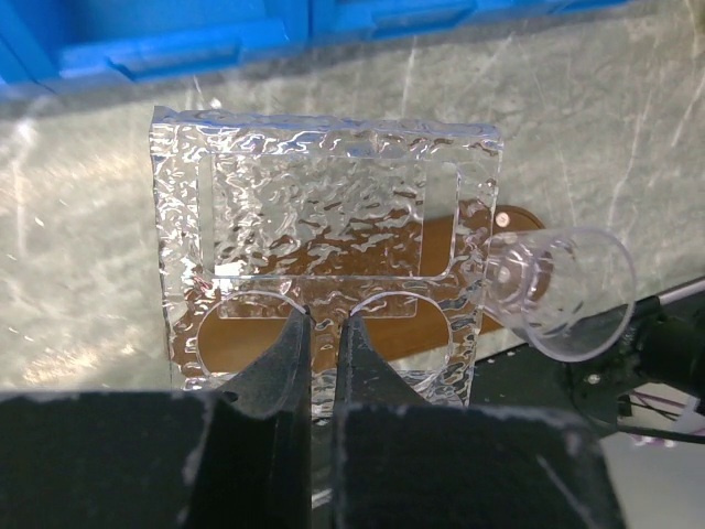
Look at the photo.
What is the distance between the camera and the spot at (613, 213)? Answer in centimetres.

It's 40.0 centimetres away.

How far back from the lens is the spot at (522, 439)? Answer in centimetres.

3.3 centimetres.

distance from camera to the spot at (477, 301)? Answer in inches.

About 5.6 inches from the camera.

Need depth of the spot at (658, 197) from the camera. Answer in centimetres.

About 41.1 centimetres from the camera.

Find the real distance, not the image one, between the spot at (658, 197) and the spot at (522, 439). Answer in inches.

Looks like 18.9 inches.

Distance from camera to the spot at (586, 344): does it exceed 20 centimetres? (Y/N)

Y

